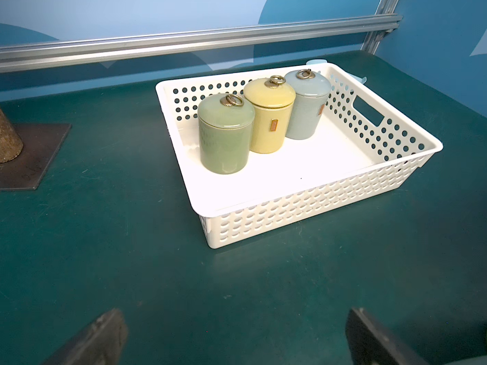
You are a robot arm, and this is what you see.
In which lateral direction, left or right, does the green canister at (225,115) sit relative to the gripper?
Left

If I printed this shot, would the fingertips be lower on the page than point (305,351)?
No

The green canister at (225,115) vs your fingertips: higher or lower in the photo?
Higher

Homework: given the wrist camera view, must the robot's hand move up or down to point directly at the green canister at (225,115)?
Up

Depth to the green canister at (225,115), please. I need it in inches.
11.7 inches

